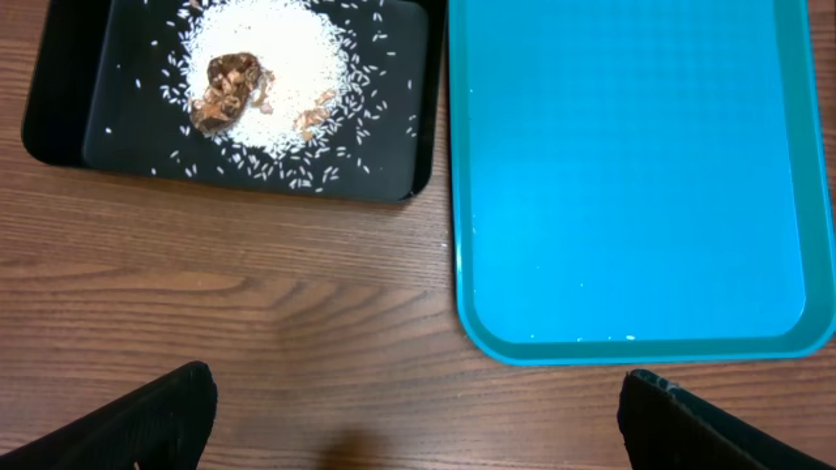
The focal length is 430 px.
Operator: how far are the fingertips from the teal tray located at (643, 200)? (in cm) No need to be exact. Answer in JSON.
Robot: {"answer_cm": 31}
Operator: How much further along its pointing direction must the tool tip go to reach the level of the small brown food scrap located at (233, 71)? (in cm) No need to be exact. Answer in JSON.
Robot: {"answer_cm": 25}
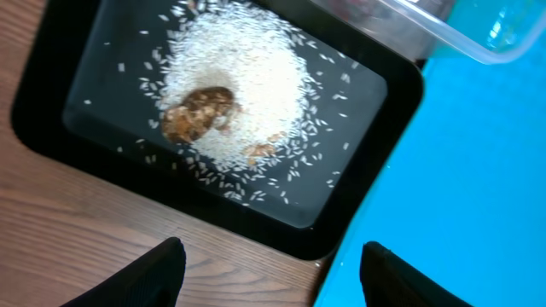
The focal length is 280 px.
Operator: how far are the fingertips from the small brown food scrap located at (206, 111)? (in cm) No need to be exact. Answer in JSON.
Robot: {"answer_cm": 15}
